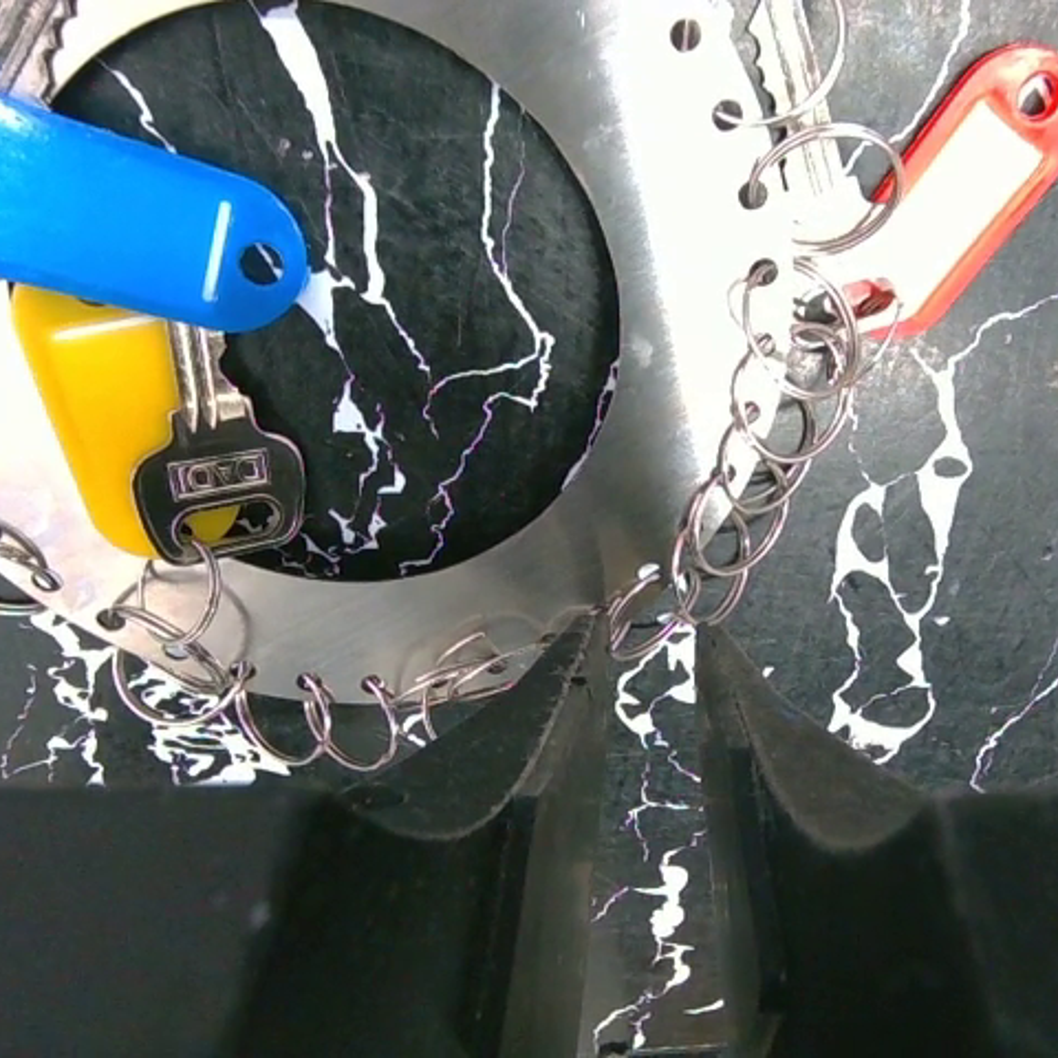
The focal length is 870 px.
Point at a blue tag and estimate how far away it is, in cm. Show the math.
Position in the image: (91, 214)
Opposite edges: (109, 303), (149, 147)
Size in pixels = sqrt((149 - 109)^2 + (303 - 147)^2) = 161 px
Real size ≈ 2.1 cm
Distance = focal length * real size / size in pixels = 870 * 2.1 / 161 = 11.3 cm
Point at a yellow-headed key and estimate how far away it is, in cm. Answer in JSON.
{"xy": [100, 362], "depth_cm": 12.2}
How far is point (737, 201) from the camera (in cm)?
12.5
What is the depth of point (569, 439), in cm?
15.0
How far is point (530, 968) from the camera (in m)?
0.083
